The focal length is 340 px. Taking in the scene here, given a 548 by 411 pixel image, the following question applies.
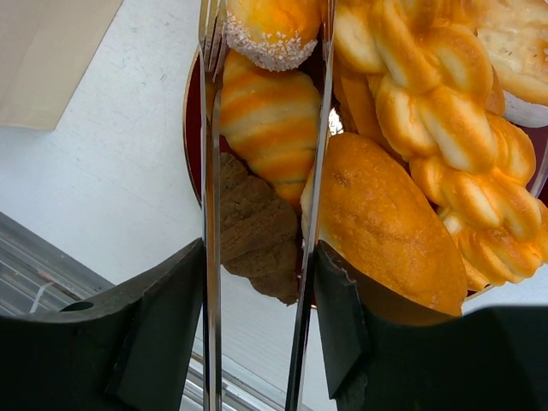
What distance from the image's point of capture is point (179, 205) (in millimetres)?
314

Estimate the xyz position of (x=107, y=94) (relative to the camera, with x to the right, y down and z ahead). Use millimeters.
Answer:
(-155, -108, 309)

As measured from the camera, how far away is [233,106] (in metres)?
0.243

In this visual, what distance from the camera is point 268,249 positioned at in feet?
0.787

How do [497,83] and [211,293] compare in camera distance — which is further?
[497,83]

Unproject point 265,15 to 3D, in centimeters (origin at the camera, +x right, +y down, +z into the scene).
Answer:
(-0.4, -10.2, 17.4)

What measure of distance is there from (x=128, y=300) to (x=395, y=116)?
16.9 centimetres

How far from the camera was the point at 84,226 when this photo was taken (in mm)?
333

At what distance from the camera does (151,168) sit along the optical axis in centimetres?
31.3

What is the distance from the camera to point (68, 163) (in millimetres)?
325

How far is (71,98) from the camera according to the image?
31.6cm

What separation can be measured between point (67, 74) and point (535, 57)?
1.180 ft

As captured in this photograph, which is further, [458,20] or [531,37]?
[531,37]

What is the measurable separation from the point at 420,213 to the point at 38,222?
0.359m

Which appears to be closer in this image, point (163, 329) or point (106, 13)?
point (163, 329)

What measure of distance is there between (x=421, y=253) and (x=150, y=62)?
27.3 centimetres

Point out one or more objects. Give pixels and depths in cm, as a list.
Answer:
- orange striped croissant (270, 120): 23.8 cm
- sugar-topped roll (270, 30): 17.6 cm
- twisted loaf (445, 111): 17.9 cm
- brown croissant (257, 239): 22.9 cm
- long golden roll (385, 223): 19.3 cm

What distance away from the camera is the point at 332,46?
19.1 centimetres
